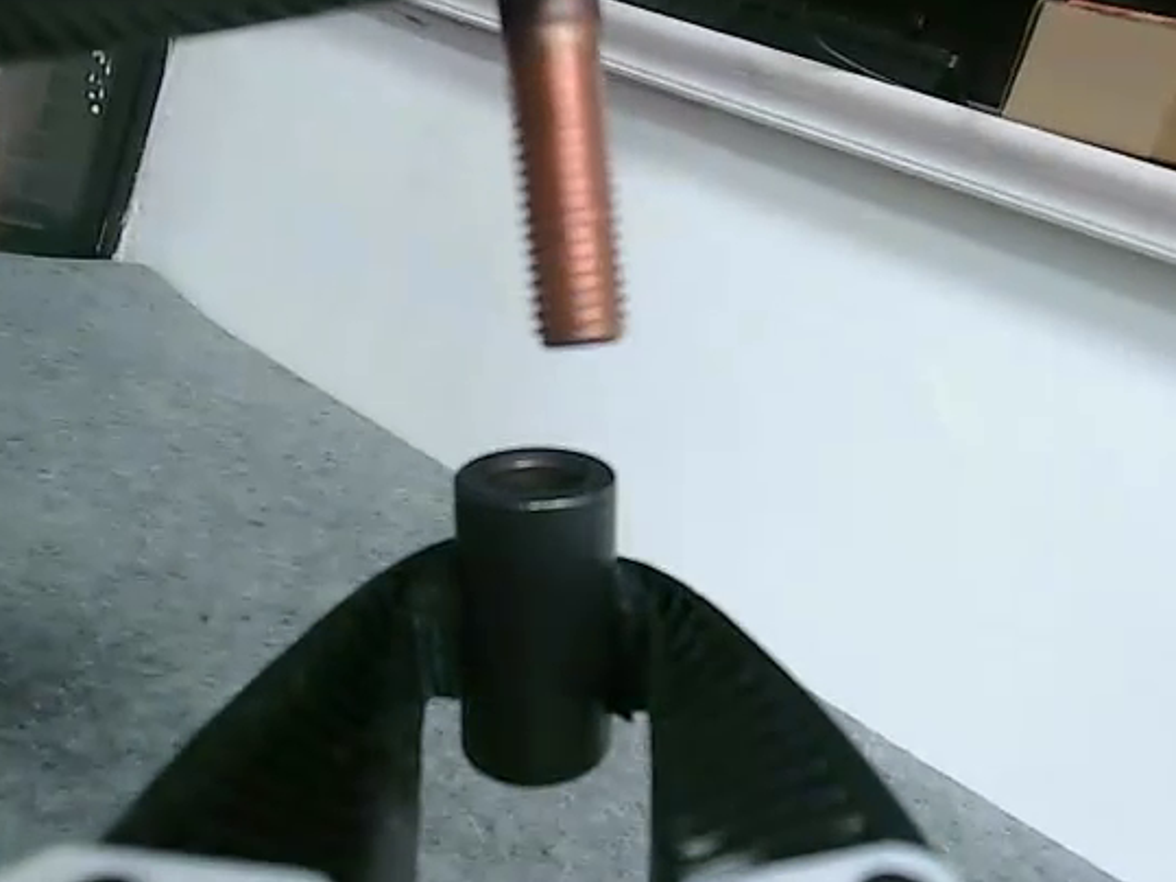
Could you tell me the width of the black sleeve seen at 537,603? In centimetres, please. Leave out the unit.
1.9
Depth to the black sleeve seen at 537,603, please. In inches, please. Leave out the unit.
4.4
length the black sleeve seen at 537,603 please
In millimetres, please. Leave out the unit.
40
